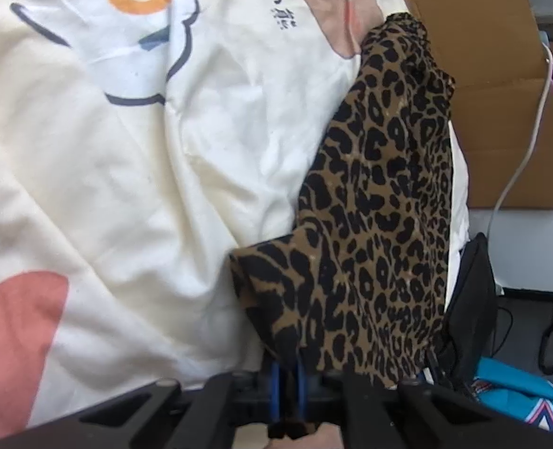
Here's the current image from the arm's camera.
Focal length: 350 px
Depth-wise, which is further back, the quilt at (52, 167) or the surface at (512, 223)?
The surface at (512, 223)
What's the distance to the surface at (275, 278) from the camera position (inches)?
About 5.5 in
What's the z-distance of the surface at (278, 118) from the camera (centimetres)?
About 18.1 cm
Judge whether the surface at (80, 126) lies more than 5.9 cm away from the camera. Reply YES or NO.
YES
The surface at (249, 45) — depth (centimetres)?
About 16.8 cm
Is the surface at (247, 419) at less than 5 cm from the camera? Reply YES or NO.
NO
